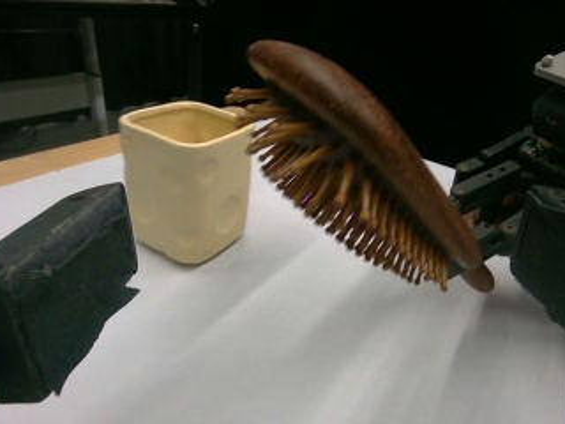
Query: Width across the cream square cup, please.
A. 15.9 cm B. 9.5 cm
Result: B
Query: The cream square cup — real length?
A. 29.0 cm B. 61.4 cm C. 13.7 cm
Result: C
Query: What's the length of the vector from the brown wooden hairbrush located at (410,230) to the cream square cup located at (188,163)?
A. 33.5 cm B. 143.4 cm C. 69.3 cm D. 16.2 cm
Result: D
